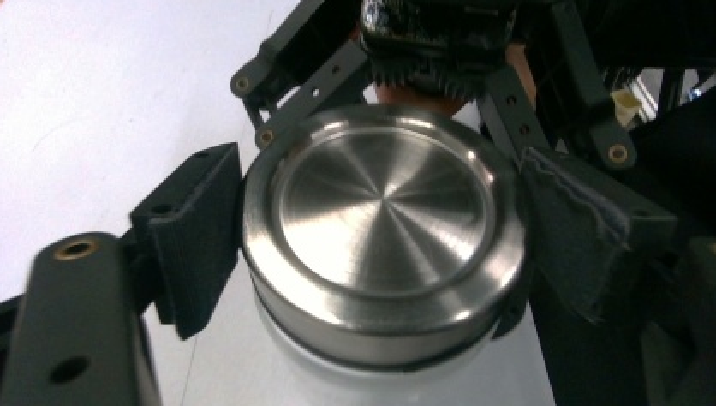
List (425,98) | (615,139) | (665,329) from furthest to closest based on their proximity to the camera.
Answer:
(425,98) → (615,139) → (665,329)

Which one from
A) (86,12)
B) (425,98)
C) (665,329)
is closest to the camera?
(665,329)

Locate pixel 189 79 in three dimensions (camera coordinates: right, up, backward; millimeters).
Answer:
(-157, 115, -344)

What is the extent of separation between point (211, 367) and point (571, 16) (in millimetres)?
230

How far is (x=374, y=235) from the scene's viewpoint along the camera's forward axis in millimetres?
86

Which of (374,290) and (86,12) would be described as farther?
(86,12)

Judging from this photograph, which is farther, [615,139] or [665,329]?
[615,139]

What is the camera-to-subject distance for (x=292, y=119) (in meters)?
0.127

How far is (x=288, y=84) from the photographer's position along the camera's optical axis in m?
0.137

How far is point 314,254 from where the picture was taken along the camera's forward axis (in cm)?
8.3

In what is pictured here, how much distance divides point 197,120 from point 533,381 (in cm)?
30.8

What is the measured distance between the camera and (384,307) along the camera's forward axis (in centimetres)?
8.4

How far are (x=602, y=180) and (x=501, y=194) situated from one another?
0.021 meters

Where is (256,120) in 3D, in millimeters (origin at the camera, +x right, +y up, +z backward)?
(-38, 31, -140)

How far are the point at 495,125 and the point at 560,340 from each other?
0.520 ft

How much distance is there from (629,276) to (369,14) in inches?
3.90

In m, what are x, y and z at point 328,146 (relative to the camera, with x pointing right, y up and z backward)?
(-0.008, 0.015, -0.100)

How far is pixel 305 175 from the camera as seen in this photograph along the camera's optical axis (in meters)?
0.095

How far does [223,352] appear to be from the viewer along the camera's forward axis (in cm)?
21.2

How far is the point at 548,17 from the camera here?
0.117 m

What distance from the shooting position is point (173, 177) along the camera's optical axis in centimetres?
8.6

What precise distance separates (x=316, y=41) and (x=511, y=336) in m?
0.193

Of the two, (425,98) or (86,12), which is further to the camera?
(86,12)
